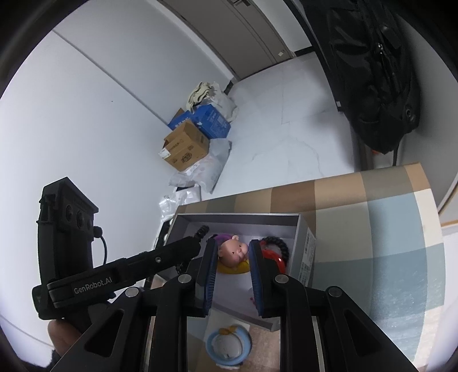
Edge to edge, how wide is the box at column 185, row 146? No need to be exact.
291 mm.
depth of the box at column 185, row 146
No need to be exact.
1024 mm.
